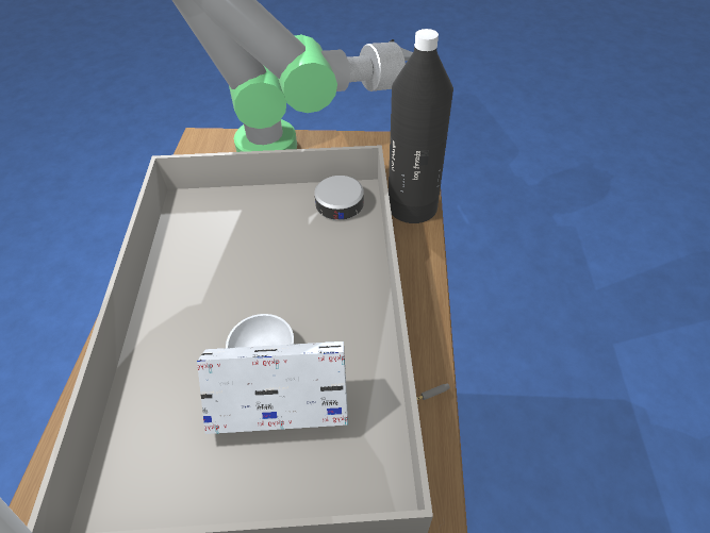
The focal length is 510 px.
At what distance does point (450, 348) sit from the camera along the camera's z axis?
2.358ft

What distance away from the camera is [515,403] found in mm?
1368

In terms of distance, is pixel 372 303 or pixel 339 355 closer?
pixel 339 355

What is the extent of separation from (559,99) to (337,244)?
6.125 feet

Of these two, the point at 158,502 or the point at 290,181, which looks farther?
the point at 290,181

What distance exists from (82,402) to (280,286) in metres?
0.301

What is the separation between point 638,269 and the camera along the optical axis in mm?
1646

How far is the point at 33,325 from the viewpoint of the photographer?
1.569 metres

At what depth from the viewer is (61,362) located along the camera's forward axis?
4.873 feet

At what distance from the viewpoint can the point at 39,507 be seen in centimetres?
52.9

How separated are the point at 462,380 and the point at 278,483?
89.7cm

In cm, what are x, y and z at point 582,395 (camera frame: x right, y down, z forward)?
(61.3, 34.6, 137.8)

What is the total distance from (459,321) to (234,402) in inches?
40.43

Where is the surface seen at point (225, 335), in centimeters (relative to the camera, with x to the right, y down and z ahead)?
(-18.5, 9.8, 73.8)

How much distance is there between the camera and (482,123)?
2174 mm

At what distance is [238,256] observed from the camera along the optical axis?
32.79 inches
